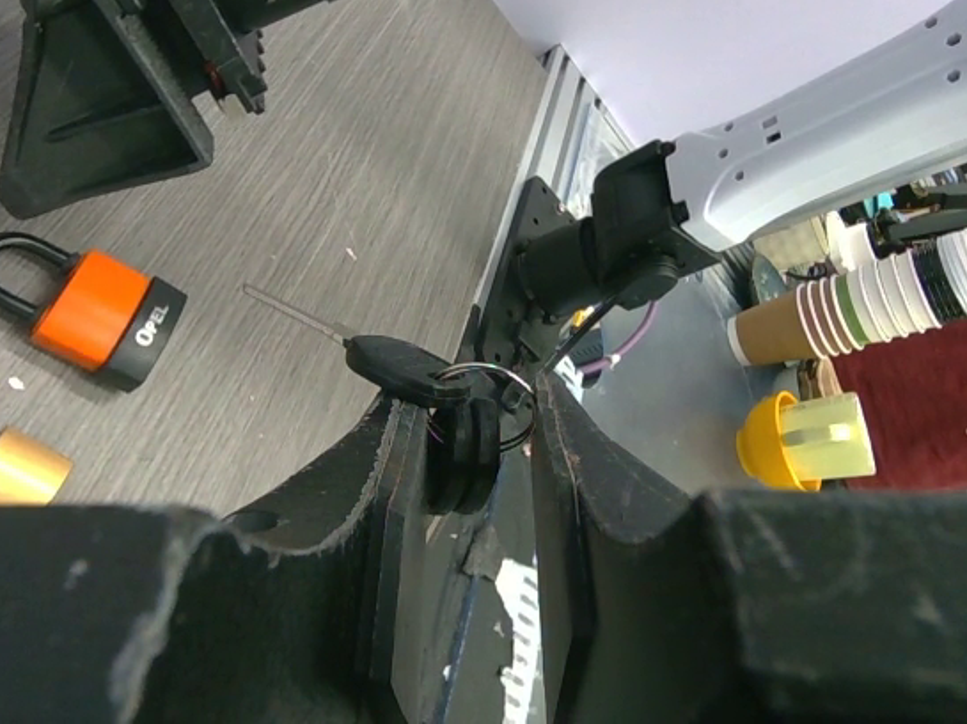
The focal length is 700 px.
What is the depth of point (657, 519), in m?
0.073
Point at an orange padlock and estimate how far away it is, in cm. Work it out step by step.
Location: (110, 320)
Edges: (43, 348), (91, 251)
Span in the image = √((91 - 43)² + (348 - 251)²) = 108 px
True span ≈ 4.1 cm
Depth = focal length · true span / span in the image = 700 · 4.1 / 108 = 26.6 cm
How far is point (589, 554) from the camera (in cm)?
6.7
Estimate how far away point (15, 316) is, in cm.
25.3
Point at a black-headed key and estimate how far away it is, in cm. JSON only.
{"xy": [394, 364], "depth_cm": 14.9}
